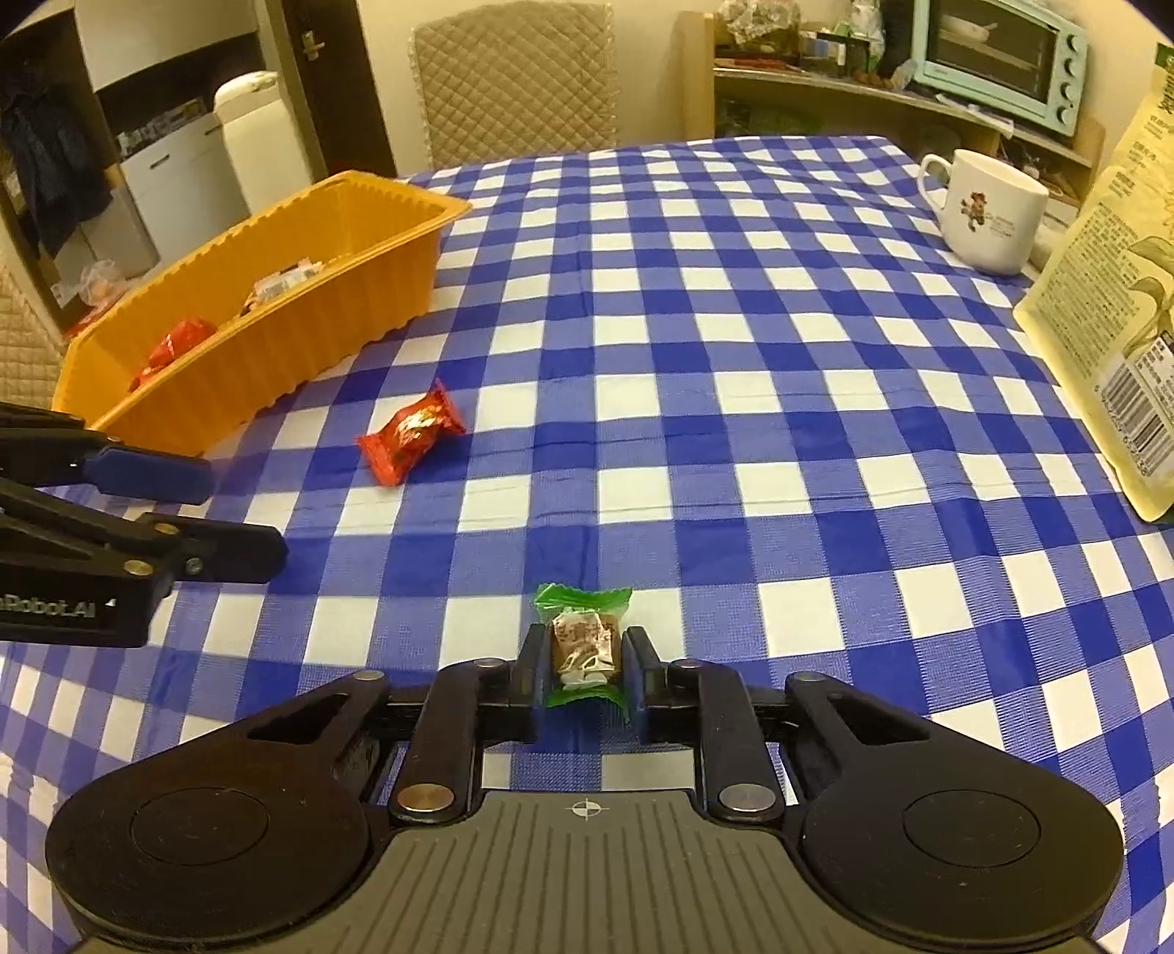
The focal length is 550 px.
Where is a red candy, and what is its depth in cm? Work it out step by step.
Position in the image: (409, 435)
Edges: (370, 467), (453, 406)
Size in pixels = √((453 − 370)² + (467 − 406)²) = 103 px
Real size ≈ 4.5 cm
Depth = focal length × real size / size in pixels = 550 × 4.5 / 103 = 24.0 cm
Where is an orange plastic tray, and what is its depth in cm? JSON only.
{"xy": [373, 230], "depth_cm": 34.3}
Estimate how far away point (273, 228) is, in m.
0.340
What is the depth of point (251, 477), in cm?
23.7
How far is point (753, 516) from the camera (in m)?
0.200
